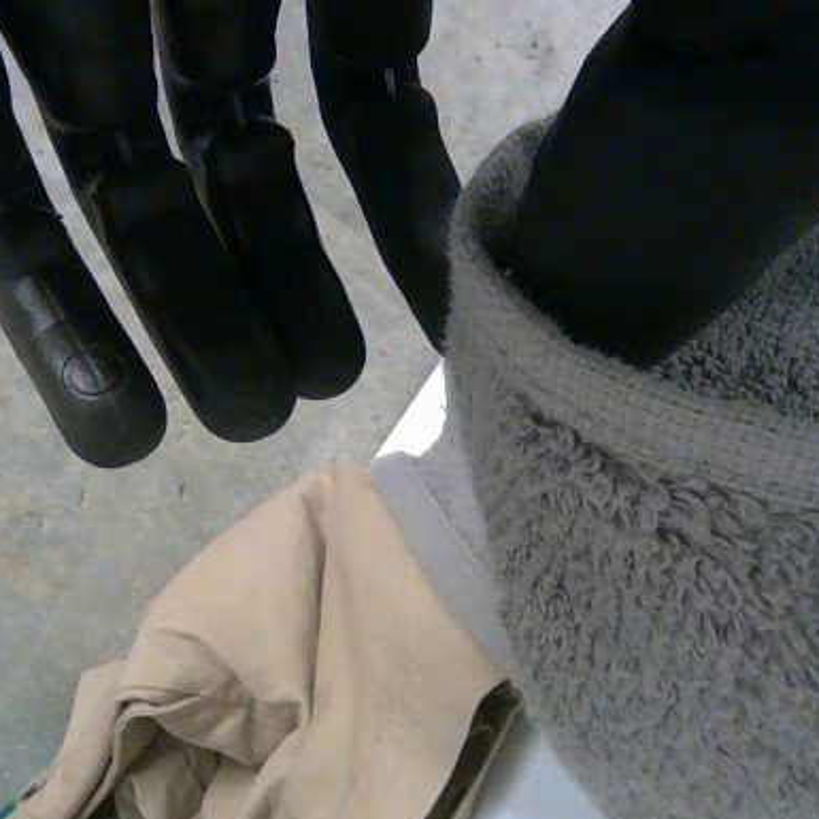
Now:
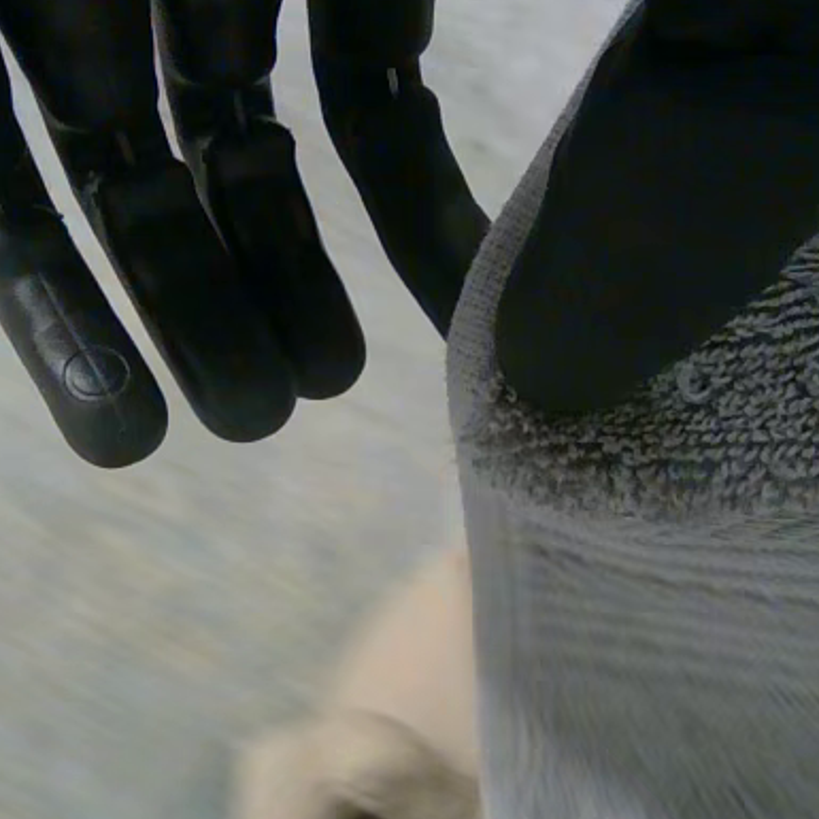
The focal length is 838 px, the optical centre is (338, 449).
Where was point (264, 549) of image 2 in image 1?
[123, 479]
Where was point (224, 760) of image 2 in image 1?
[63, 687]
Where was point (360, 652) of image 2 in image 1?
[185, 577]
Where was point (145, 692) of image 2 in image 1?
out of view
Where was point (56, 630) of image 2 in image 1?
out of view
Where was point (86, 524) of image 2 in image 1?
out of view
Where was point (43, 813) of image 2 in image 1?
out of view
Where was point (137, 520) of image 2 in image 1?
out of view
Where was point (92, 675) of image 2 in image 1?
out of view
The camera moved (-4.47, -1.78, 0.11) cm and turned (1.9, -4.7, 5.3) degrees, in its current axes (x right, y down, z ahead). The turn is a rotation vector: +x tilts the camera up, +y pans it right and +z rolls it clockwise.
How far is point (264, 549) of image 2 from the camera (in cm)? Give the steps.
Match in image 1: (123, 479)
Lens distortion: small
With the camera's turn undone = (123, 479) rotated by (-1.9, 4.7, -5.3) degrees = (199, 522)
Shift in x = 199 - 264 = -65 px
Pixels from centre = 199 - 338 = -139 px
Depth = (focal length · move right - pixels from centre · move ahead) / shift = (838 · (-4.47) - (-139) · 0.11) / (-65) = (-3745.86 - (-15.29)) / (-65) = -3730.57 / (-65) = 57.4 cm
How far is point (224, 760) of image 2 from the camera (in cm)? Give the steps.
Match in image 1: (63, 687)
Lens distortion: small
With the camera's turn undone = (63, 687) rotated by (-1.9, 4.7, -5.3) degrees = (159, 733)
Shift in x = 159 - 224 = -65 px
Pixels from centre = 159 - 338 = -179 px
Depth = (focal length · move right - pixels from centre · move ahead) / shift = (838 · (-4.47) - (-179) · 0.11) / (-65) = (-3745.86 - (-19.69)) / (-65) = -3726.17 / (-65) = 57.3 cm
